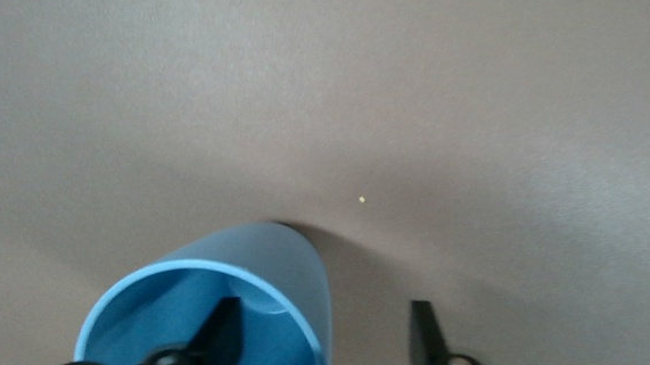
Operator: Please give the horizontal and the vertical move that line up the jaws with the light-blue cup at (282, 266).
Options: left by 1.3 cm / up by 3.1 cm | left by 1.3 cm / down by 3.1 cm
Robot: left by 1.3 cm / up by 3.1 cm
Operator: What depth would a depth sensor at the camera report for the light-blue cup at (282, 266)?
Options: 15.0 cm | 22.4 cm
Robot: 15.0 cm
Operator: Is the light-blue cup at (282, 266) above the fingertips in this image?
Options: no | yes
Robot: yes
